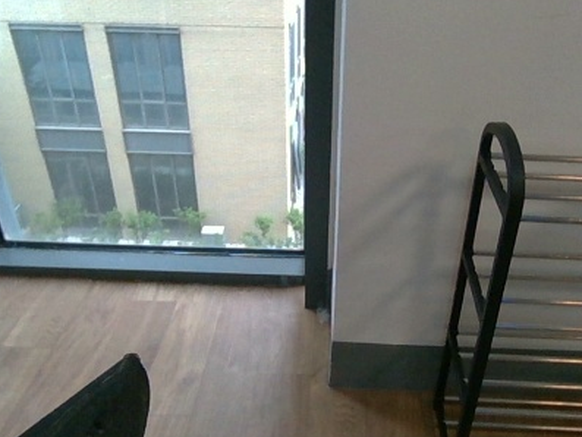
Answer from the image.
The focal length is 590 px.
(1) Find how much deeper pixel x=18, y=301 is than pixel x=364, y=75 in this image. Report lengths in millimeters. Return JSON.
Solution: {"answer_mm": 514}
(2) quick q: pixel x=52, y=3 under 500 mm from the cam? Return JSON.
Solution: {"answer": false}
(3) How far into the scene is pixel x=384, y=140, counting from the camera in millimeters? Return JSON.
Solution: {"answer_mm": 729}
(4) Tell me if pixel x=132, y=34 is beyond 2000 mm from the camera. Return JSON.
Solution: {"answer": false}
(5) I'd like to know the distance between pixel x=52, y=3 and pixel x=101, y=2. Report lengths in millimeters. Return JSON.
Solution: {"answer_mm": 103}
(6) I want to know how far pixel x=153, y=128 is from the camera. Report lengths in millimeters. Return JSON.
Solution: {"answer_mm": 1289}
